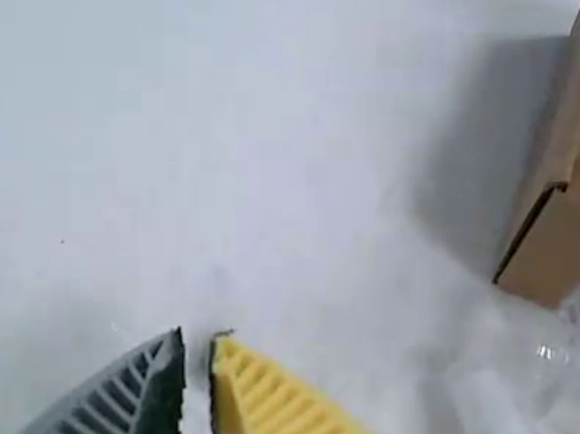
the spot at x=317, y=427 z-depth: 102 millimetres
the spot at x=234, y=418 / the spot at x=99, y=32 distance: 235 millimetres
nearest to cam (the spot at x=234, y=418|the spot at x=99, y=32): the spot at x=234, y=418
